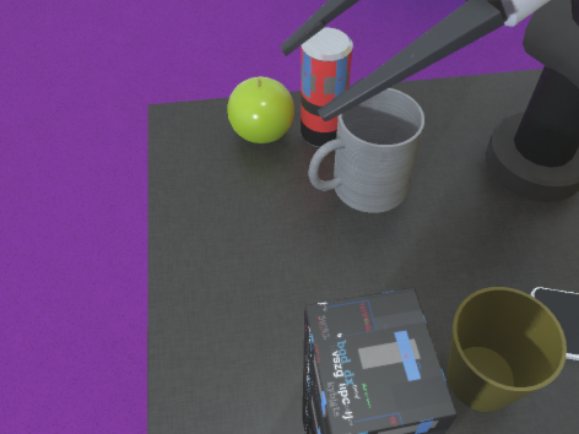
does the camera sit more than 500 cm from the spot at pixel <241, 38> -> no
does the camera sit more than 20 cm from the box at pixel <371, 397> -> yes
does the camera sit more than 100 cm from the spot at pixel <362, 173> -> no
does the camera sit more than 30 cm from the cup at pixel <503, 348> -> yes
